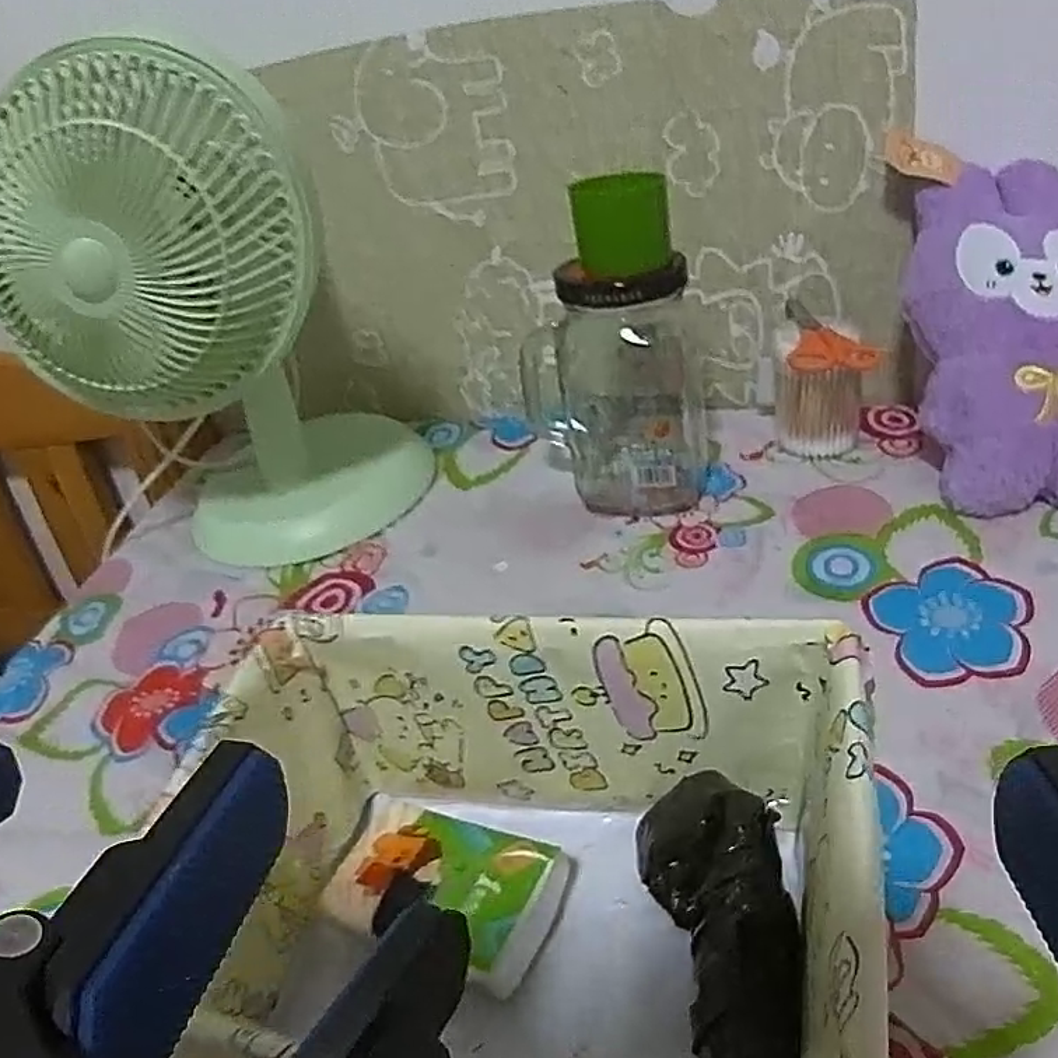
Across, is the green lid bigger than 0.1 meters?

no

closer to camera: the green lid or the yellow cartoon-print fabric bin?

the yellow cartoon-print fabric bin

